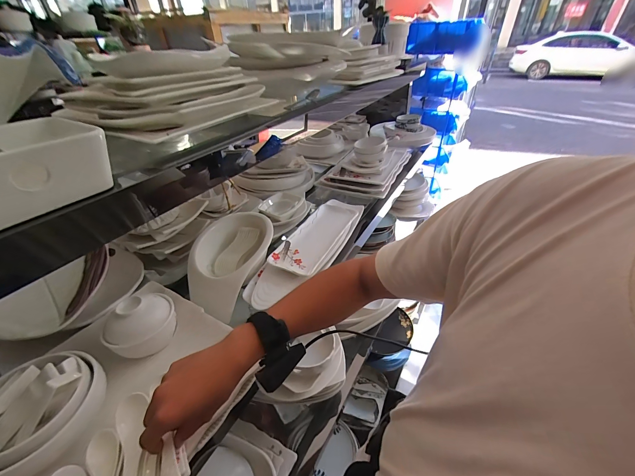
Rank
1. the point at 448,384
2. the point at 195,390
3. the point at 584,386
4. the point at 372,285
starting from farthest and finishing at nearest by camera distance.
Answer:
the point at 372,285 → the point at 195,390 → the point at 448,384 → the point at 584,386

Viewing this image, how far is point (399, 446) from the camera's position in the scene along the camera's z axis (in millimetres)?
298

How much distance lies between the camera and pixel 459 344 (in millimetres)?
235

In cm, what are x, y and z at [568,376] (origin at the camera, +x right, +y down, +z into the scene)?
(14.1, 7.8, 15.3)

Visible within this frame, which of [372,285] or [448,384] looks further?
[372,285]

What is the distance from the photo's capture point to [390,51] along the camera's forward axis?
3.364ft

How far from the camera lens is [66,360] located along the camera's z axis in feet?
1.22

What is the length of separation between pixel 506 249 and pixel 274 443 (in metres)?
0.72

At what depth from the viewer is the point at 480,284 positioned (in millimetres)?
229

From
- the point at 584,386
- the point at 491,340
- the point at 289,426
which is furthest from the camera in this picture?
the point at 289,426

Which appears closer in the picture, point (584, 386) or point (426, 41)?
point (584, 386)

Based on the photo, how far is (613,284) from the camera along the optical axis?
14.9 centimetres

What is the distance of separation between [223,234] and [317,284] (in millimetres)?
369

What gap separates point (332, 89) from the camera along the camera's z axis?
0.73 metres

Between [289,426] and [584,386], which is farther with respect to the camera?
[289,426]

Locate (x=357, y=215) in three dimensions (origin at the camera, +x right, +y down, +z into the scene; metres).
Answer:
(0.111, -0.061, 0.757)

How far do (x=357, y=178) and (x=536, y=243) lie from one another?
2.599ft

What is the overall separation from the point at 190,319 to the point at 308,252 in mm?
286

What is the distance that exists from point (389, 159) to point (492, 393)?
0.95m

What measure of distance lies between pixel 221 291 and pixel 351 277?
1.047 ft

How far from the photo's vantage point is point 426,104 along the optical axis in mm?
2025

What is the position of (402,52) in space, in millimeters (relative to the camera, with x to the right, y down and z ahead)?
(334, -730, 1077)

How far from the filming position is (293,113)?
592 millimetres
